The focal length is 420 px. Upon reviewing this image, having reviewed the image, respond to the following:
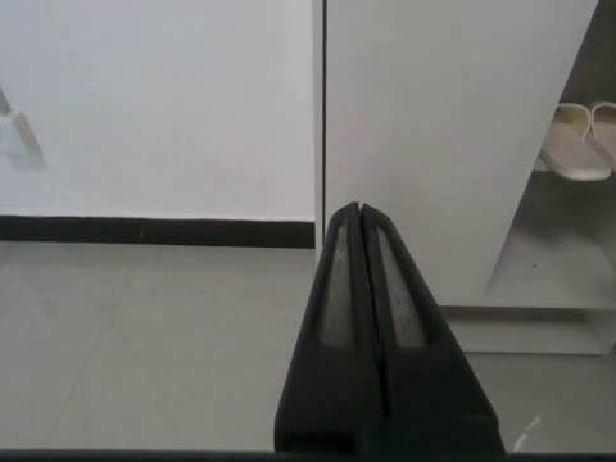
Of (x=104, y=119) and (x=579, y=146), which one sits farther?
(x=104, y=119)

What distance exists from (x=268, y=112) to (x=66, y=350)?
473 mm

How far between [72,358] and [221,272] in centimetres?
25.5

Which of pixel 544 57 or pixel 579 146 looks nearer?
pixel 544 57

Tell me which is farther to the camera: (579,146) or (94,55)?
(94,55)

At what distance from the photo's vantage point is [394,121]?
1.260 feet

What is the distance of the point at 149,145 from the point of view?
673 millimetres

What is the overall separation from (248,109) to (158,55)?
0.458 feet

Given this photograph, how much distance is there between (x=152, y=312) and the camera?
68.9 cm

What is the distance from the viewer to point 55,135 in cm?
67.2

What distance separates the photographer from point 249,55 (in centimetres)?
58.4

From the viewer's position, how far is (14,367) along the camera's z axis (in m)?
0.632

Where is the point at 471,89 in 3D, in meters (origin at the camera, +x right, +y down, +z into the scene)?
(0.144, -0.125, 0.364)

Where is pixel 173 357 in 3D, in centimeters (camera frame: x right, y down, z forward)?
(-20.0, 18.9, 63.4)

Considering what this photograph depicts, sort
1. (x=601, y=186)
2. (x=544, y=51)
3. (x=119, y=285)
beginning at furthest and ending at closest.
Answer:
1. (x=119, y=285)
2. (x=601, y=186)
3. (x=544, y=51)

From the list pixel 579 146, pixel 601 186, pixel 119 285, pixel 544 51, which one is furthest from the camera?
pixel 119 285

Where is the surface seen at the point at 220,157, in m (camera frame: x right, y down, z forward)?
(-0.140, -0.119, 0.680)

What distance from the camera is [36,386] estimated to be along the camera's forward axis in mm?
609

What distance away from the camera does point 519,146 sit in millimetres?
397

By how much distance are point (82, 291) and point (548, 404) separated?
748 millimetres

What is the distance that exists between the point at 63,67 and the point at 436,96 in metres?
0.532

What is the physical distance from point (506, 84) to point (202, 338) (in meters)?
0.536

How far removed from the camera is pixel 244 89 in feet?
2.009
